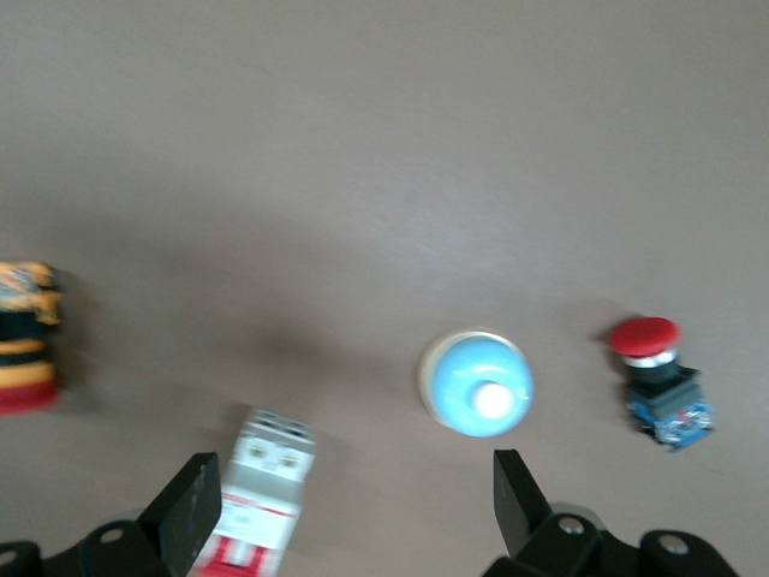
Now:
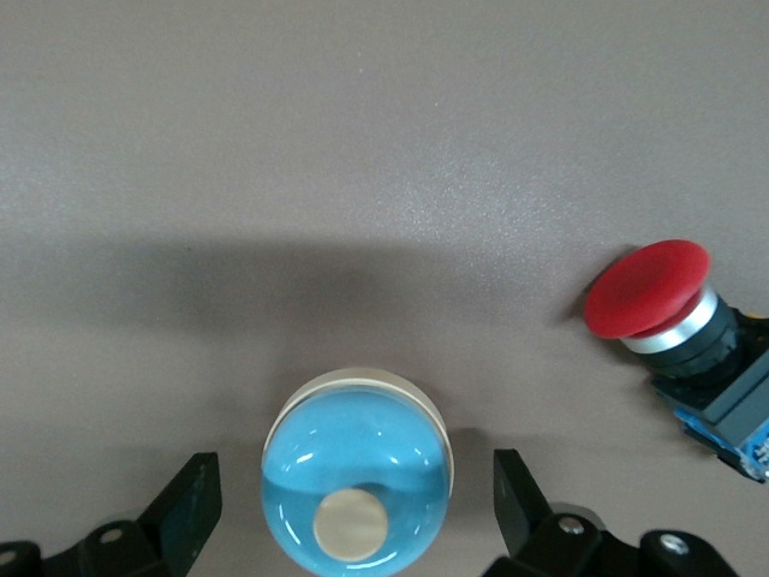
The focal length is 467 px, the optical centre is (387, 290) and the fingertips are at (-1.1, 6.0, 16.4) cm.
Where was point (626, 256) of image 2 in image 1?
[638, 319]
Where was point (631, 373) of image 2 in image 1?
[617, 377]
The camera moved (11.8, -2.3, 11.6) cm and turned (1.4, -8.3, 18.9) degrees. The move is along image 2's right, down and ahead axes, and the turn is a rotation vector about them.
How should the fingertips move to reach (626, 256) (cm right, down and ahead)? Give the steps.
Same point in image 1: (638, 319)
Lens distortion: small
Corrected for the turn = (638, 319) rotated by (-1.4, 8.3, -18.9) degrees = (729, 231)
Parallax in x = 729 − 626 = 103 px
Pixels from centre = 729 − 387 = 342 px
Depth = (focal length × move right − pixels from centre × move ahead) ÷ parallax = (467 × 11.8 − 342 × 11.6) ÷ 103 = (5510.6 − 3967.2) ÷ 103 = 1543.4 ÷ 103 = 15.0 cm
Right of the camera = (x − centre x) × depth ÷ focal length = (626 − 387) × 15.0 ÷ 467 = 7.7 cm
Down from the camera = (y − centre y) × depth ÷ focal length = (256 − 290) × 15.0 ÷ 467 = -1.1 cm
Offset = (right, down, depth) − fingertips = (7.7, -1.1, 15.0) − (-1.1, 6.0, 16.4) = (8.8, -7.1, -1.4) cm
Between the fingers? no
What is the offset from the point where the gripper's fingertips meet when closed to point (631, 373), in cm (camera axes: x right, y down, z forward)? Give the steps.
Same point in image 1: (617, 377)
Lens distortion: small
Corrected for the turn = (617, 377) rotated by (-1.4, 8.3, -18.9) degrees = (728, 299)
Parallax in x = 728 − 631 = 97 px
Pixels from centre = 728 − 387 = 341 px
Depth = (focal length × move right − pixels from centre × move ahead) ÷ parallax = (467 × 11.8 − 341 × 11.6) ÷ 97 = (5510.6 − 3955.6) ÷ 97 = 1555 ÷ 97 = 16.0 cm
Right of the camera ≈ 8.5 cm
Down from the camera ≈ 2.9 cm
Offset = (right, down, depth) − fingertips = (8.5, 2.9, 16.0) − (-1.1, 6.0, 16.4) = (9.6, -3.1, -0.4) cm
Between the fingers? no
